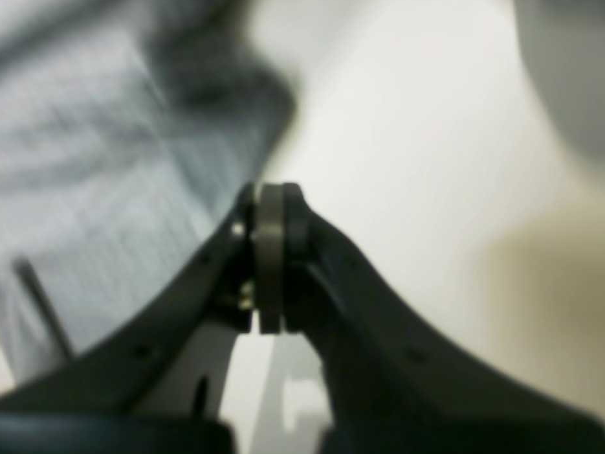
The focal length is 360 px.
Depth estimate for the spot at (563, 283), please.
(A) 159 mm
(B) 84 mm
A
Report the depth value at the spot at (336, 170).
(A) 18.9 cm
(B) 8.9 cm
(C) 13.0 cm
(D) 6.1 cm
A
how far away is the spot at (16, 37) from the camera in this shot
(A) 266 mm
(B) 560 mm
A
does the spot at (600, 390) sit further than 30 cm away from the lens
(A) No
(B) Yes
A
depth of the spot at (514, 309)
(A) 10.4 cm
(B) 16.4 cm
B
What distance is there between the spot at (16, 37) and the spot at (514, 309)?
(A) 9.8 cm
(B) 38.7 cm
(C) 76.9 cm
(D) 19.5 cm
B
